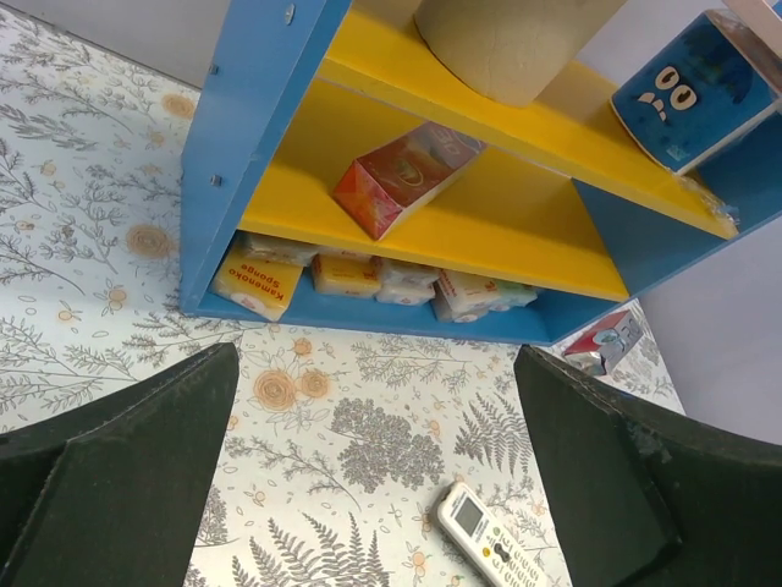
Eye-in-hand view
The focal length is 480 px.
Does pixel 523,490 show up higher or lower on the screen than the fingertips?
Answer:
Lower.
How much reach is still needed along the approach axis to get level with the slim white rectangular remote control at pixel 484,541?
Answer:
About 28 millimeters.
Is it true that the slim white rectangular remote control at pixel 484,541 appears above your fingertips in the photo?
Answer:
No.
